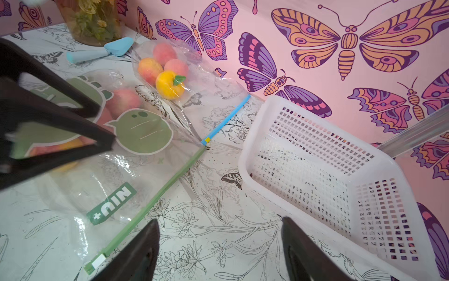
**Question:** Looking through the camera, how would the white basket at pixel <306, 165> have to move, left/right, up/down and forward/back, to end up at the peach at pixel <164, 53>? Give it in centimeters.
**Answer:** left: 40.5, up: 30.3, forward: 2.3

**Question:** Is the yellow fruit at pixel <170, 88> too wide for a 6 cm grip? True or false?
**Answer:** true

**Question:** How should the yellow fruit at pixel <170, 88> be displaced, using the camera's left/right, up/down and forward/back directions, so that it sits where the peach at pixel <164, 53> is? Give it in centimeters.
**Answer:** left: 3.6, up: 11.2, forward: 5.5

